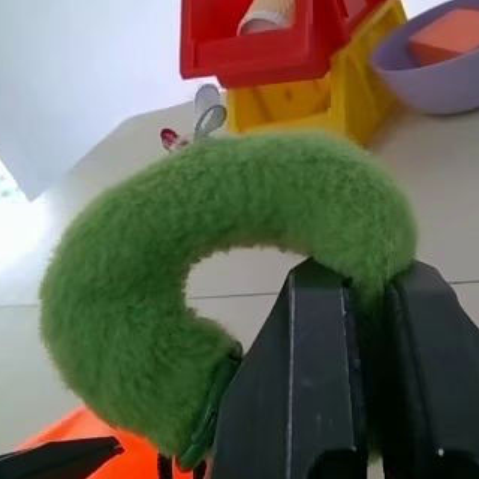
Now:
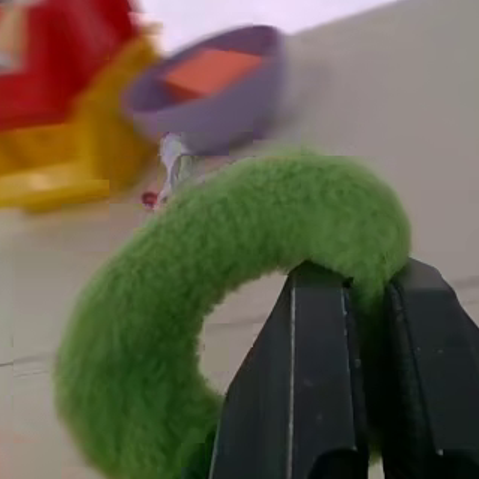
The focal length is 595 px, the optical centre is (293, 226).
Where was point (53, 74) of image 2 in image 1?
[315, 30]
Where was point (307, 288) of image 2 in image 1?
on the gripper
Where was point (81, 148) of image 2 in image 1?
[335, 102]
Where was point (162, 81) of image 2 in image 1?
[411, 41]
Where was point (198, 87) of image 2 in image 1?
[447, 47]
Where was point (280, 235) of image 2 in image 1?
moved
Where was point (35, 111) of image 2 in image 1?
[296, 65]
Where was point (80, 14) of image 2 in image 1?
out of view
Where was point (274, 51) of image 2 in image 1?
out of view
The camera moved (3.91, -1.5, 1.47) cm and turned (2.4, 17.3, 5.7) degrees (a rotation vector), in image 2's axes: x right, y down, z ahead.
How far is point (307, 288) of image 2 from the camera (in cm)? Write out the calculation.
In image 1: it moves with the camera, so can't triangulate
Depth ≈ 7.8 cm
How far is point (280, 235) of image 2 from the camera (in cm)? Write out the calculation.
In image 1: it moved, so can't triangulate
Depth ≈ 8.6 cm
